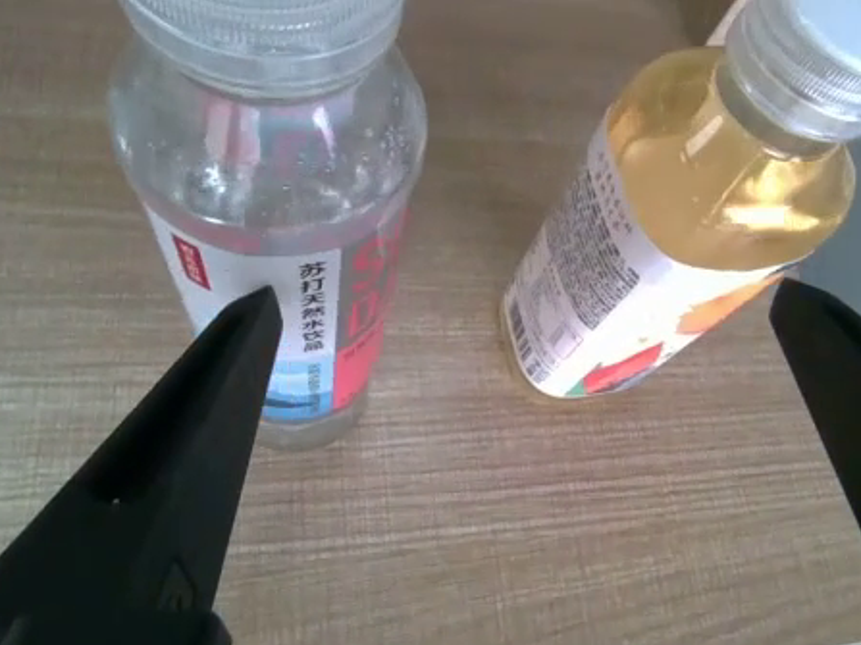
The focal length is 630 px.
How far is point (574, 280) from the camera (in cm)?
20.8
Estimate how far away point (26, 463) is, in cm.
22.0
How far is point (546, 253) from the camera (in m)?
0.227
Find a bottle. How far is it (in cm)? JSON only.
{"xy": [268, 101], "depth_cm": 8.6}
